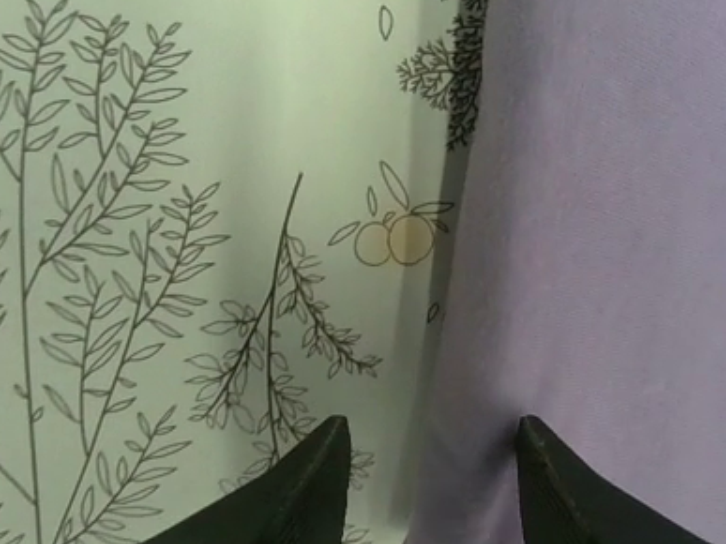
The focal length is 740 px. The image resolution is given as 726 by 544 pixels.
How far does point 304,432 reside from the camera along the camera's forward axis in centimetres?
15.4

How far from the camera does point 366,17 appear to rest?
13.9cm

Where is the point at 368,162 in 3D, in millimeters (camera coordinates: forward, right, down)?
(145, 1, -21)

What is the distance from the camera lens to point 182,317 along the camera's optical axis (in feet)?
0.474

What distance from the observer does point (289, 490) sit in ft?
0.331

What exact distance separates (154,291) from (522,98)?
77 mm

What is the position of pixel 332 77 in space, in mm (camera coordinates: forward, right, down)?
(140, -5, -35)

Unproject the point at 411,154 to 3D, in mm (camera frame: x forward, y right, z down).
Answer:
(146, 10, -23)

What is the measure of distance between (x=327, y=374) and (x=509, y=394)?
0.038 meters

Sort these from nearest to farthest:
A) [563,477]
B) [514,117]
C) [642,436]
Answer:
1. [563,477]
2. [514,117]
3. [642,436]

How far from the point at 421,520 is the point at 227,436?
4.6 centimetres

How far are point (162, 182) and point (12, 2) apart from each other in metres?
0.036

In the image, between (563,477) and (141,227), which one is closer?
(563,477)

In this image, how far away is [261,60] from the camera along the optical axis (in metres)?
0.138

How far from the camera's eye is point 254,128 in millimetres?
140

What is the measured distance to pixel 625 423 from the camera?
158 mm

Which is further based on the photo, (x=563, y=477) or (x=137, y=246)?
(x=137, y=246)

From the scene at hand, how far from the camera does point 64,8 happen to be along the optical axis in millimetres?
130

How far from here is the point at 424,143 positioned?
14.6cm

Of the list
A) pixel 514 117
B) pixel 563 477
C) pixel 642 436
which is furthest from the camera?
pixel 642 436
